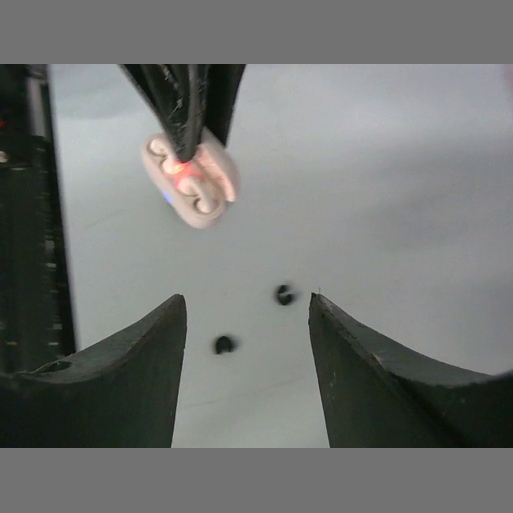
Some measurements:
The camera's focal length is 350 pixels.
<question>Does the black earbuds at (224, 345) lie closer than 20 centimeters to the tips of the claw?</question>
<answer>no</answer>
